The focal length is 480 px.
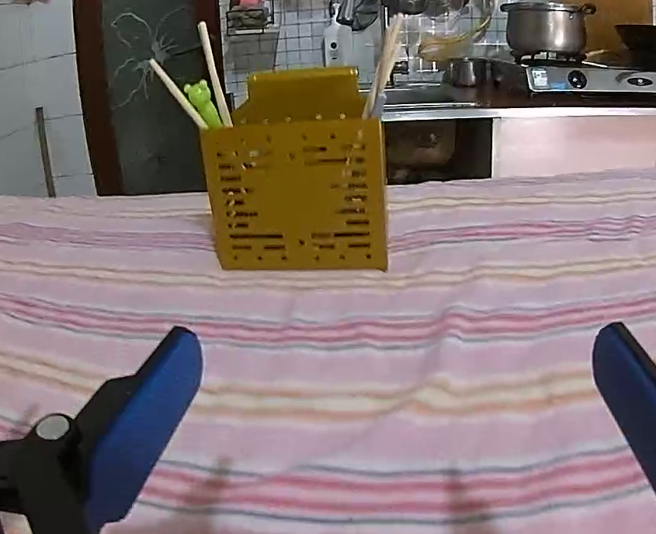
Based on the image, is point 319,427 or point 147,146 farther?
point 147,146

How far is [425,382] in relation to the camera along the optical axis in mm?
278

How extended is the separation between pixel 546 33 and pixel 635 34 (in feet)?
1.221

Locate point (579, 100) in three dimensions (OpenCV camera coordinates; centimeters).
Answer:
(65.6, -42.3, 107.3)

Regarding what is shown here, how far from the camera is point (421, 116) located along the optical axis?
107.2 centimetres

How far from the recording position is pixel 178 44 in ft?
5.199

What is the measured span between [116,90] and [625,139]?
1.819 meters

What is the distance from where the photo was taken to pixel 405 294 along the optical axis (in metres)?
0.366

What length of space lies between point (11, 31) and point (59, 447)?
6.755 ft

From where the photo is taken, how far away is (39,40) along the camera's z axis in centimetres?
157.4

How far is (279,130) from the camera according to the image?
370 mm

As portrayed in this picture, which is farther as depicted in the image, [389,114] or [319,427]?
[389,114]

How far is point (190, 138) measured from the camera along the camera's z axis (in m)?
1.753

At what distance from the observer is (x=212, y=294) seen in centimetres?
39.2

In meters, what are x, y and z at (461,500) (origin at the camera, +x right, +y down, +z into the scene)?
(0.058, 0.113, 0.201)

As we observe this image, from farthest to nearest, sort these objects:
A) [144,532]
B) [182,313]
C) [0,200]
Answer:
1. [0,200]
2. [182,313]
3. [144,532]

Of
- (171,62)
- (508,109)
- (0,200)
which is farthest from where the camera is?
(171,62)

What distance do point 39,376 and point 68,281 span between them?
0.143 meters

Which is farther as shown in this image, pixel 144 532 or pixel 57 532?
pixel 144 532

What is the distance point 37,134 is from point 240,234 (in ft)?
5.977

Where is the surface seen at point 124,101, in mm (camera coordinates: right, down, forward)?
(-830, -617, 1704)

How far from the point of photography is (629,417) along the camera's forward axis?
83 millimetres

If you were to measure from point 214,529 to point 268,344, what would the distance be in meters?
0.147
